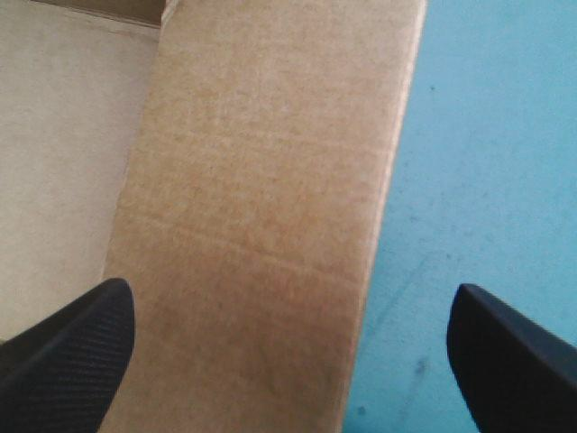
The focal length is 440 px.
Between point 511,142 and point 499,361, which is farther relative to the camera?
point 511,142

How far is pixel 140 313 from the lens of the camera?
15.3cm

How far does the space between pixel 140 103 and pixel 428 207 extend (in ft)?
0.535

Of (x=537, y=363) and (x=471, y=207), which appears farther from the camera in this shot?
(x=471, y=207)

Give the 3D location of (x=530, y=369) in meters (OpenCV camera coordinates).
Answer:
(0.047, 0.033, 0.086)

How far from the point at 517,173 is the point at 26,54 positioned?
26.8cm

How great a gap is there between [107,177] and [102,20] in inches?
3.31

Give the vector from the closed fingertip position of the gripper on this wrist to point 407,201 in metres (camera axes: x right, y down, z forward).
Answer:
(0.062, -0.029, 0.115)

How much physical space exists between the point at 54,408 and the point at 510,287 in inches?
8.66

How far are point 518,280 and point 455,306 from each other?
14.0 centimetres

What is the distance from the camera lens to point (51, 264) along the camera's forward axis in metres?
0.234

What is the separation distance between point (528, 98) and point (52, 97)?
25.3 centimetres

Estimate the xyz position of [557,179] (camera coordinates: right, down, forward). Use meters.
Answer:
(0.142, -0.008, 0.237)

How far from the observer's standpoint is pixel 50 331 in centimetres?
9.0

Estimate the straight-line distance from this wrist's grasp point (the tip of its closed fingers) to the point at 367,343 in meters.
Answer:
0.128

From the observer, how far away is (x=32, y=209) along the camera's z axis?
0.235m

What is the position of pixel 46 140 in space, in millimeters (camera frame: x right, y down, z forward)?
(-127, -29, 237)

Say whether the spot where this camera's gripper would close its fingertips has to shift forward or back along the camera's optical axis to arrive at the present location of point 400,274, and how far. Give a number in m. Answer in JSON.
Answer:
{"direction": "forward", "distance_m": 0.113}

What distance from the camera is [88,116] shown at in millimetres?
238

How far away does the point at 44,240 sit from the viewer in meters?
0.235

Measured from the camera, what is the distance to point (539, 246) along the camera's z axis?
235 mm

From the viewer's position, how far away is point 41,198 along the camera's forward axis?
23.6 centimetres

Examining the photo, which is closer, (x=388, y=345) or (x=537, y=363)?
(x=537, y=363)

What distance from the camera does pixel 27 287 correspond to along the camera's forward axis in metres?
0.234

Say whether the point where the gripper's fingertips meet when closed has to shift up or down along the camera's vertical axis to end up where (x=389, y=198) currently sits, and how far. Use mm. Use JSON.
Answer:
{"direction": "up", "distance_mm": 31}
